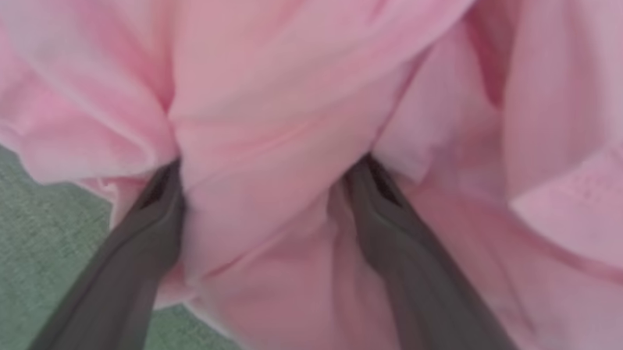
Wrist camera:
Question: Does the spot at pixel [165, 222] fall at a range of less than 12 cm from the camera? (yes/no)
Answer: Yes.

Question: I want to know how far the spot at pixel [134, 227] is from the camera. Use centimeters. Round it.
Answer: Approximately 7 cm.

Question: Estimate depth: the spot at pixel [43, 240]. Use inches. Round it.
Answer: Approximately 3 in.

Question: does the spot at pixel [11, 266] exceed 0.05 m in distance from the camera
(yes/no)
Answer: Yes.

